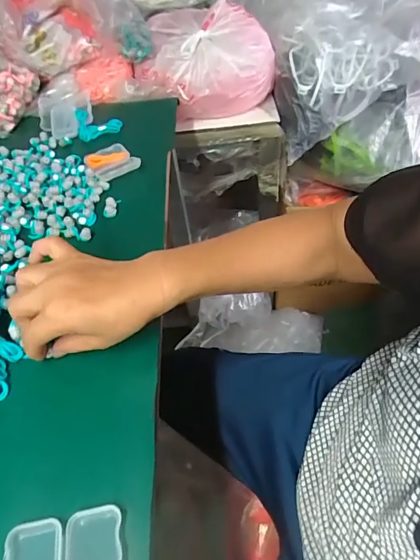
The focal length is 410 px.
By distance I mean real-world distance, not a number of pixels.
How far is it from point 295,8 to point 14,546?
85.2 centimetres

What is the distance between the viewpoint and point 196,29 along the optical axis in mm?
693

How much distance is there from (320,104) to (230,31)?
0.656ft

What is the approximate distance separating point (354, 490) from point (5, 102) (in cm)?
66.7

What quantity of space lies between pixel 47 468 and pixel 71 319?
12.3cm

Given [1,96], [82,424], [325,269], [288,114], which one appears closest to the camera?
[82,424]

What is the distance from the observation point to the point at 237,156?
771 mm

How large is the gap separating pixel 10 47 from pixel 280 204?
548mm

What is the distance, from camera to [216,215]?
1.096 m

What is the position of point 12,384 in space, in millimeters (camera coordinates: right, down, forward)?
(-169, 90, 358)

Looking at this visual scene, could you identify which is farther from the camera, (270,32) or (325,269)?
(270,32)

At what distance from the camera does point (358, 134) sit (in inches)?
31.56

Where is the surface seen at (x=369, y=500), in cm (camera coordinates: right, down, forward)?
(12.1, 16.8, 31.1)

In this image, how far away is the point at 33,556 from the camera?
274 mm

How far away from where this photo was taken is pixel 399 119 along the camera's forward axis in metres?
0.794

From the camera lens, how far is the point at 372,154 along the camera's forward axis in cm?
80.0

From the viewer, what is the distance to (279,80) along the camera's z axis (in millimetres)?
736

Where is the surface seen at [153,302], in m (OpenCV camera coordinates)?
(-0.044, 0.018, 0.328)

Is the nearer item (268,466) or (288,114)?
(268,466)

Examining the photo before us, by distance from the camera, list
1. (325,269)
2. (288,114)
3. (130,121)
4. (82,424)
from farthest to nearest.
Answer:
(288,114), (130,121), (325,269), (82,424)

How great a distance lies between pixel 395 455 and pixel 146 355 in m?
0.212

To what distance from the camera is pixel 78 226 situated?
0.471 metres
